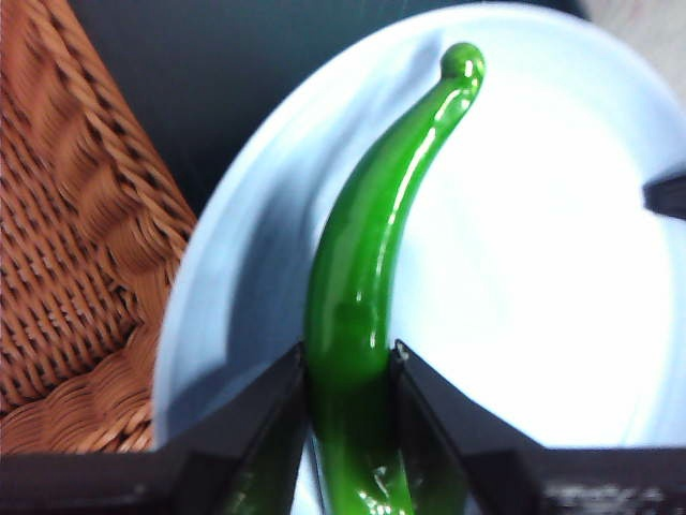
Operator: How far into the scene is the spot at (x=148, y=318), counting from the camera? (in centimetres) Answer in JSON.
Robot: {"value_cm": 20.7}
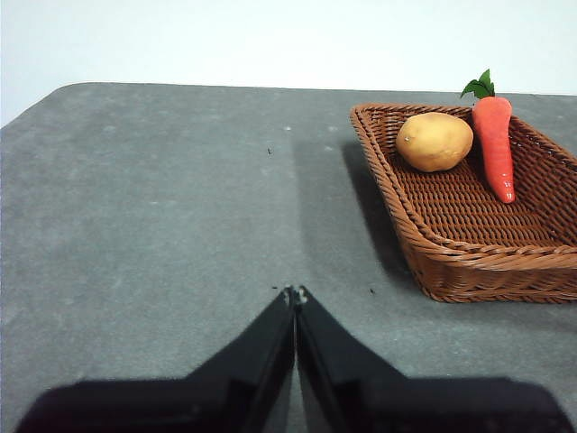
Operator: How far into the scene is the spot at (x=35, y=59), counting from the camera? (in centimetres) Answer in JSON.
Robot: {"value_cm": 66.7}
